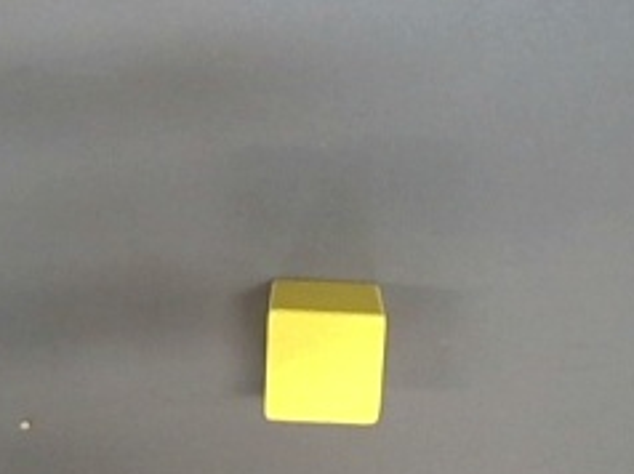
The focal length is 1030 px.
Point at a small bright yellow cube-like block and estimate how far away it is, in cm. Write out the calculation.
Location: (323, 323)
Edge pixels: (322, 421), (328, 282)
Size in the image = sqrt((328 - 322)^2 + (421 - 282)^2) = 139 px
True size: about 6.0 cm
Depth = focal length * true size / size in the image = 1030 * 6.0 / 139 = 44.5 cm
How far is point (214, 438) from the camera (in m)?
0.49
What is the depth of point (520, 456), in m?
0.49
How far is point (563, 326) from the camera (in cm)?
47.3
